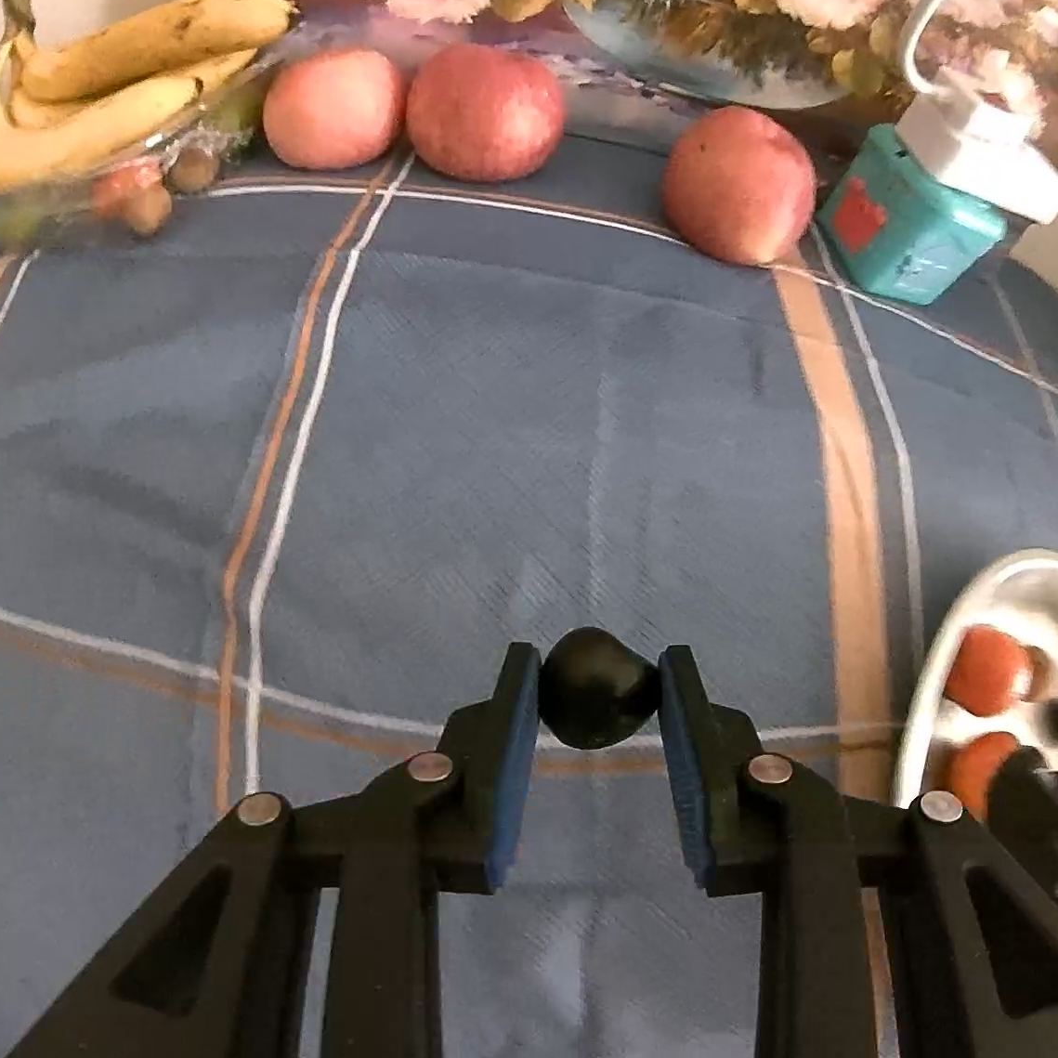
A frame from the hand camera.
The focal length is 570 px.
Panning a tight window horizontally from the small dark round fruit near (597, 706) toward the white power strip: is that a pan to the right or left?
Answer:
Right
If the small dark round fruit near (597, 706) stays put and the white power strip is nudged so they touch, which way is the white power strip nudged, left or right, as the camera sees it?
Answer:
Left
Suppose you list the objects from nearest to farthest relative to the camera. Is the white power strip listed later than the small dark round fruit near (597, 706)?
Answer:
Yes
